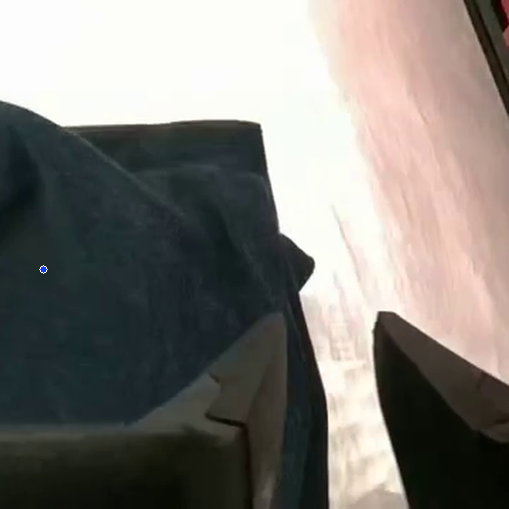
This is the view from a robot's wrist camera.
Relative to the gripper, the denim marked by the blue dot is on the left.
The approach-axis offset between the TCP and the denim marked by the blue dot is 10.2 centimetres.
